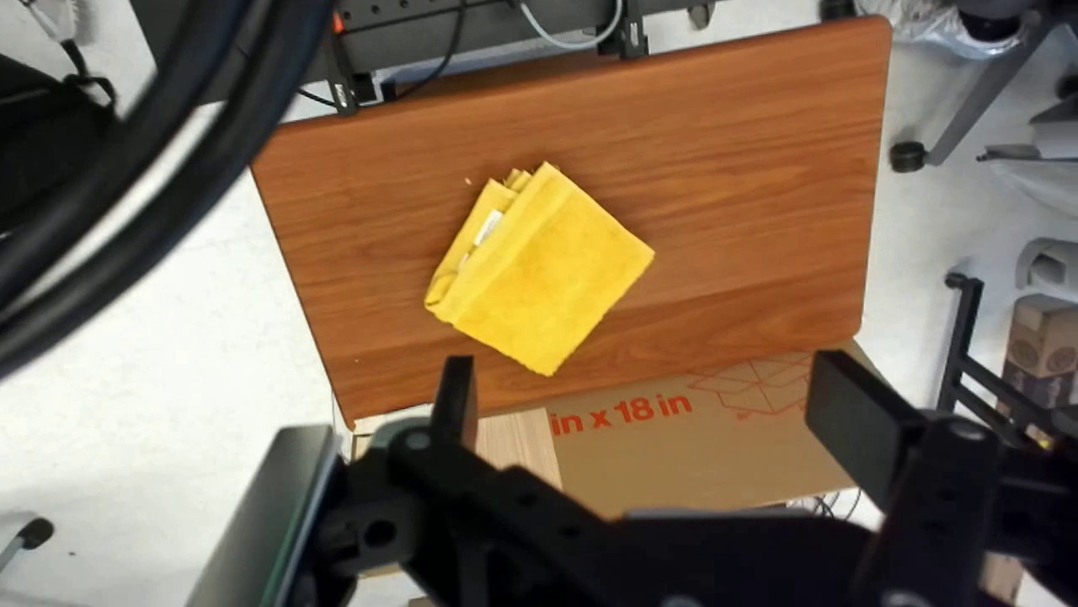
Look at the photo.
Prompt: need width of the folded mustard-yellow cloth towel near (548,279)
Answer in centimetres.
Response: 18.0

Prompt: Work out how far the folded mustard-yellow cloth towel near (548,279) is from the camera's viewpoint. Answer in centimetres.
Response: 62.7

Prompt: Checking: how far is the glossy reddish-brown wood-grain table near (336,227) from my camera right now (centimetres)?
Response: 59.4

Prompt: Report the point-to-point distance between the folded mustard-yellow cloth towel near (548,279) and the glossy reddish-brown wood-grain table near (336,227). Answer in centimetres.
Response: 21.3

